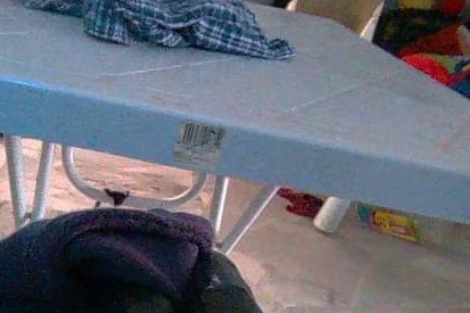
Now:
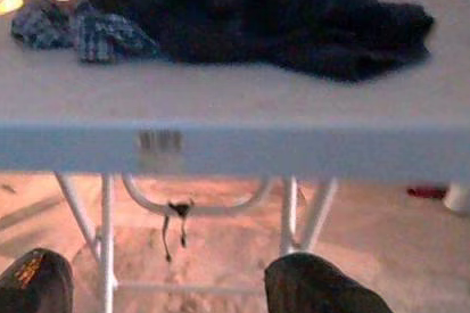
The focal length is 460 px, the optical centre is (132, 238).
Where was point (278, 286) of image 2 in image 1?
on the gripper
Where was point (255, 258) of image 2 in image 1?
hidden
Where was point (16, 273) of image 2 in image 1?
on the gripper
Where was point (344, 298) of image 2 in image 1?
on the gripper
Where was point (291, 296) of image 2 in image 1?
on the gripper
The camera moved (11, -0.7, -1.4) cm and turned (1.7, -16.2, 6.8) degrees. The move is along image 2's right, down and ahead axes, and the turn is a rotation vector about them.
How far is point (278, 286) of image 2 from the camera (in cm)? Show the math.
Same point in image 1: it moves with the camera, so can't triangulate
Depth by eye ≈ 9.8 cm
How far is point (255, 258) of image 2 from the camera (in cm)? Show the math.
Same point in image 1: hidden, so can't triangulate
Depth by eye ≈ 130.0 cm
